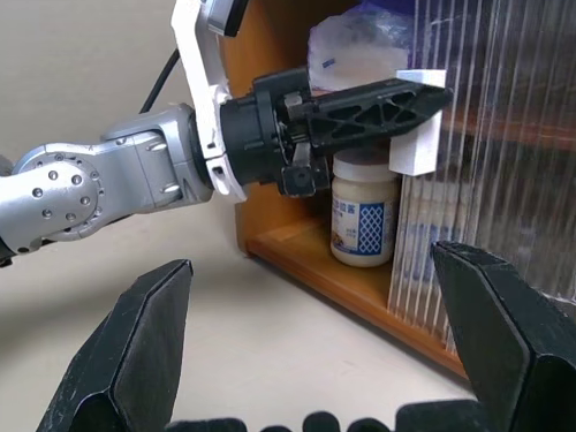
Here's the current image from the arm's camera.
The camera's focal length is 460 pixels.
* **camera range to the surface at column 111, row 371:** 67 millimetres
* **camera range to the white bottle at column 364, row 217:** 361 millimetres
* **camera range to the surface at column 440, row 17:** 244 millimetres
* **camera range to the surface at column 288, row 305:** 364 millimetres
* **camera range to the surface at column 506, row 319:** 76 millimetres
